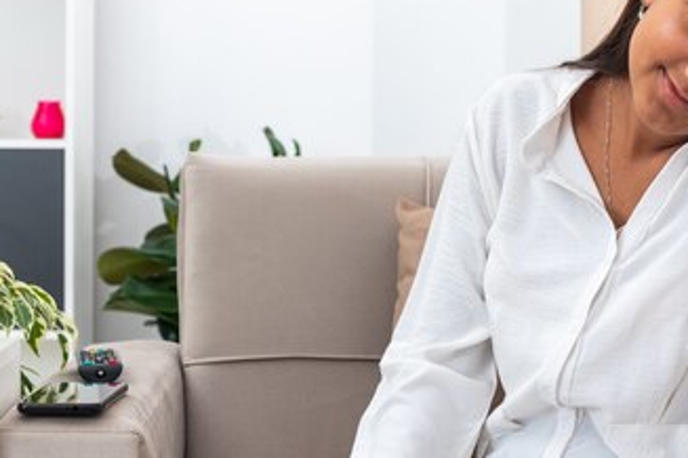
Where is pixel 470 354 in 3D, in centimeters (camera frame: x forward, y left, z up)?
(135, -14, -14)

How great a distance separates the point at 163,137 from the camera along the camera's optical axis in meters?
3.11

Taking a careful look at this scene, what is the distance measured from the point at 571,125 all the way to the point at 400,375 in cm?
34

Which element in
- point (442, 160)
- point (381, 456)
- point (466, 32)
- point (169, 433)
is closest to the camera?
point (381, 456)

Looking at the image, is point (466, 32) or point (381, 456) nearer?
point (381, 456)

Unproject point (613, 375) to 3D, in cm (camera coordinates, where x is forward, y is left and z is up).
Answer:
(124, -27, -15)

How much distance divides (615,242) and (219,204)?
0.67 m

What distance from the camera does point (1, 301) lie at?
167cm

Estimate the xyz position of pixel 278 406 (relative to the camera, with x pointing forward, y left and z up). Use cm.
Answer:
(172, 9, -25)

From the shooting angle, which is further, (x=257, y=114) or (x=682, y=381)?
(x=257, y=114)

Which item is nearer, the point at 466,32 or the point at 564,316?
the point at 564,316

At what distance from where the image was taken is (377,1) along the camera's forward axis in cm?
306

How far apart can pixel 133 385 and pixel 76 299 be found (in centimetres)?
147

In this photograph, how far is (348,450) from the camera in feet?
5.63

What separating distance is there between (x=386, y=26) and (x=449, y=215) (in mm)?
1734

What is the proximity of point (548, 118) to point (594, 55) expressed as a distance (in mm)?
131

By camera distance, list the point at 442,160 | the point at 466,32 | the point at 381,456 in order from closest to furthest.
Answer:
1. the point at 381,456
2. the point at 442,160
3. the point at 466,32

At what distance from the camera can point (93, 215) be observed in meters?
3.12

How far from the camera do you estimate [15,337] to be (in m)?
1.58

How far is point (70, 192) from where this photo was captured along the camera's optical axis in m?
2.83

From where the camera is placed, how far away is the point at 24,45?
10.2 feet

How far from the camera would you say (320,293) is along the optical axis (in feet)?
5.73

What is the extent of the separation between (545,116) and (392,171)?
0.48 m
